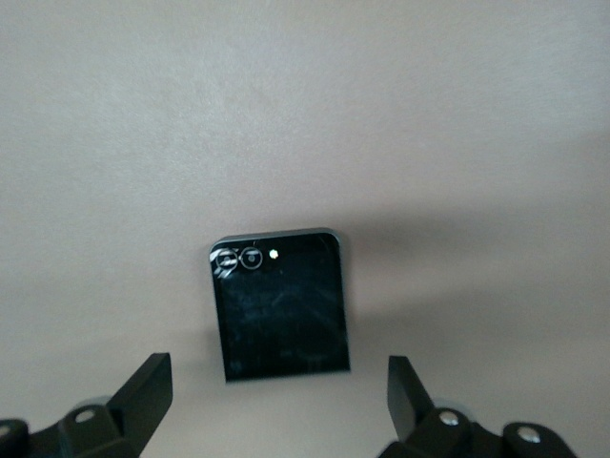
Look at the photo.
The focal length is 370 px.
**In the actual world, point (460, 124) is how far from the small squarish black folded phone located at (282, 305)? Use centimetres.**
14.3

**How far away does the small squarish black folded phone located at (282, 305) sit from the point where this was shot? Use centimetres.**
20.7

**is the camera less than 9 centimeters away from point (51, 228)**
No.

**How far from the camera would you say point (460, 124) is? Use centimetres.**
20.6

